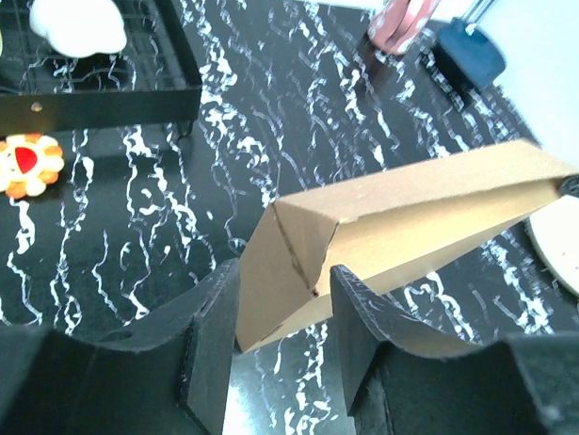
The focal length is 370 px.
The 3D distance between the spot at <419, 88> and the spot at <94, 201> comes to 0.549 meters.
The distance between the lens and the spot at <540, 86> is 0.734 meters.
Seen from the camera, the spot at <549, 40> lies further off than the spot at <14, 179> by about 0.379 meters.
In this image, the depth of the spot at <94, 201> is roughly 0.363 meters.
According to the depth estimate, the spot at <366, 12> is 0.710 meters from the camera.
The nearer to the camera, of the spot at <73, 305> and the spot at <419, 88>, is the spot at <73, 305>.
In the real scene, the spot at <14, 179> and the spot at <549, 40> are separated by 0.904 meters, point to point.
